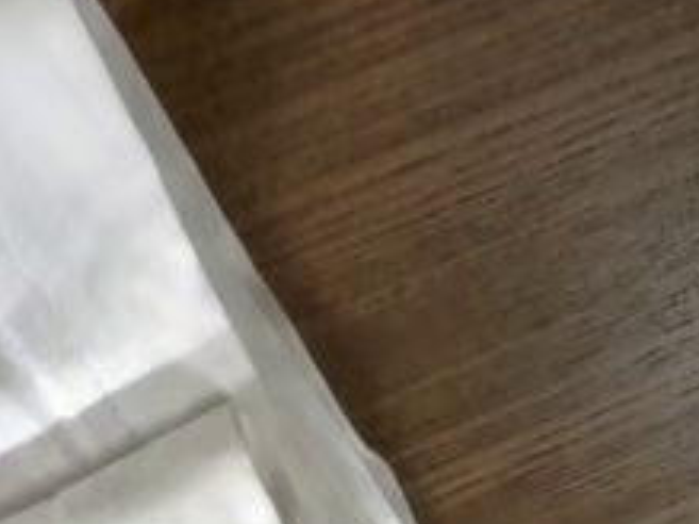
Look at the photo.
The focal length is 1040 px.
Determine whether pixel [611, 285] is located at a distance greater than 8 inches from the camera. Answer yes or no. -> No
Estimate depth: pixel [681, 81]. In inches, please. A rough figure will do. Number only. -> 6
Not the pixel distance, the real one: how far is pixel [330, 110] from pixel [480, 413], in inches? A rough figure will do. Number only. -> 2
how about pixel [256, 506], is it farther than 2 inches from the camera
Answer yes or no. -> Yes
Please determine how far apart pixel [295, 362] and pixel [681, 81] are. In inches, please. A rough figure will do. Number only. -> 3
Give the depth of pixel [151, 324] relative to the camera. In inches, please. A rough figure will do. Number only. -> 6
